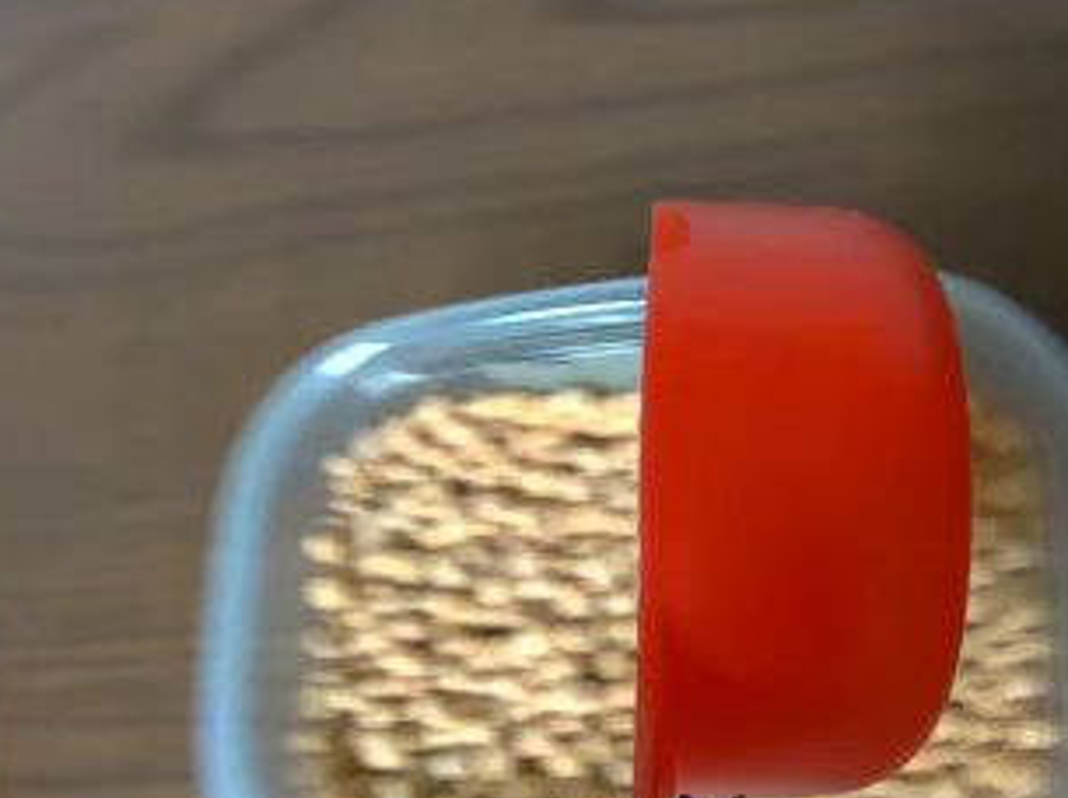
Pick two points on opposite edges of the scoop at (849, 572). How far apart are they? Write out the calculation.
Actual span ~ 2.7 cm
Edges: (641, 567), (963, 575)
Span in pixels = sqrt((963 - 641)**2 + (575 - 567)**2) = 322 px
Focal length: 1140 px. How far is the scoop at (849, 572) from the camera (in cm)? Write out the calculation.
Depth = focal length * actual span / span in pixels = 1140 * 2.7 / 322 = 9.6 cm
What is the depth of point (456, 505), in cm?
22.9
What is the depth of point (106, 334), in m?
0.335
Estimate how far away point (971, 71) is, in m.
0.267
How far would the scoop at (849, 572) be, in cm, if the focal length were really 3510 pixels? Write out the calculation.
Depth = focal length * actual span / span in pixels = 3510 * 2.7 / 322 = 29.4 cm
